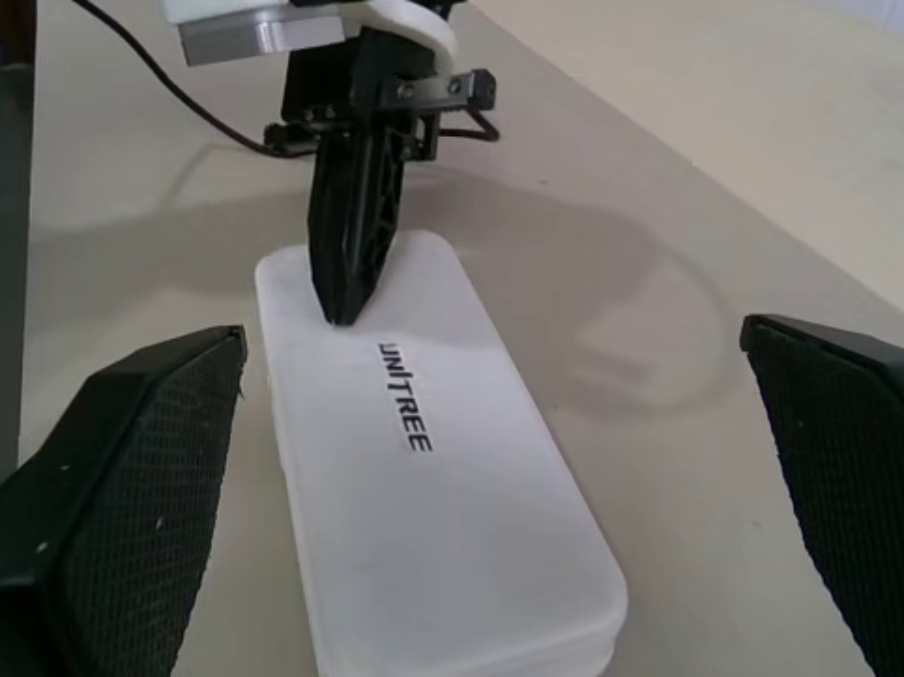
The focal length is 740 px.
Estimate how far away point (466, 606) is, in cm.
19.8
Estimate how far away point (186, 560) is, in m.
0.08
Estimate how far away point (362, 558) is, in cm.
20.7
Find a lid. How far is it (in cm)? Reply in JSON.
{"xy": [401, 425], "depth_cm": 24.5}
